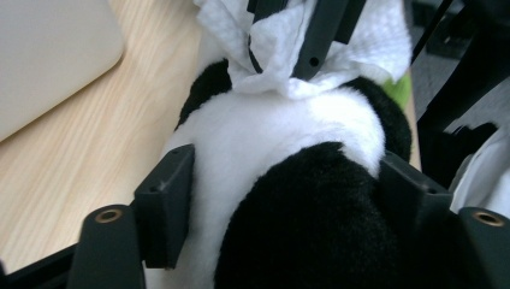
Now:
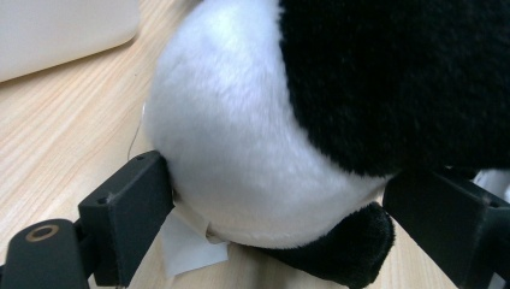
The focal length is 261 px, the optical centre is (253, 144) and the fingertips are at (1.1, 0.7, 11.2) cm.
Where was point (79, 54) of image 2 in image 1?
[75, 91]
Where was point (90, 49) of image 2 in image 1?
[82, 83]
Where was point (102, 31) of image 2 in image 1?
[90, 65]
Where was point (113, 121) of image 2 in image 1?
[117, 155]
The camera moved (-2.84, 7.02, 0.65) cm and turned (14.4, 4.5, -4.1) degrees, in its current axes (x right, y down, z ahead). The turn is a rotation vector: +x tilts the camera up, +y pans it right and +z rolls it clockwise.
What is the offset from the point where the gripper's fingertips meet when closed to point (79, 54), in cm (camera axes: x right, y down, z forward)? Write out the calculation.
In image 1: (75, 91)
Lens distortion: small
Corrected for the turn = (75, 91) rotated by (-14.4, -4.5, 4.1) degrees = (51, 142)
Parallax in y = 142 - 54 = 88 px
Pixels from centre = 142 - 144 = -2 px
Depth = (focal length * move down - pixels from centre * move ahead) / parallax = (261 * 7.02 - (-2) * 0.65) / 88 = (1832.22 - (-1.3)) / 88 = 1833.52 / 88 = 20.8 cm
Right of the camera = (x - centre x) * depth / focal length = (79 - 253) * 20.8 / 261 = -13.9 cm
Down from the camera = (y - centre y) * depth / focal length = (54 - 144) * 20.8 / 261 = -7.2 cm
From the fingertips = (right, down, depth) - fingertips = (-13.9, -7.2, 20.8) - (1.1, 0.7, 11.2) = (-15.0, -7.9, 9.6) cm
Between the fingers? no
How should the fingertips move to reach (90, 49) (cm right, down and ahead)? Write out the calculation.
In image 1: (82, 83)
Lens distortion: small
Corrected for the turn = (82, 83) rotated by (-14.4, -4.5, 4.1) degrees = (60, 135)
Parallax in y = 135 - 49 = 86 px
Pixels from centre = 135 - 144 = -9 px
Depth = (focal length * move down - pixels from centre * move ahead) / parallax = (261 * 7.02 - (-9) * 0.65) / 86 = (1832.22 - (-5.85)) / 86 = 1838.07 / 86 = 21.4 cm
Right of the camera = (x - centre x) * depth / focal length = (90 - 253) * 21.4 / 261 = -13.4 cm
Down from the camera = (y - centre y) * depth / focal length = (49 - 144) * 21.4 / 261 = -7.8 cm
From the fingertips = (right, down, depth) - fingertips = (-13.4, -7.8, 21.4) - (1.1, 0.7, 11.2) = (-14.5, -8.5, 10.2) cm
Between the fingers? no
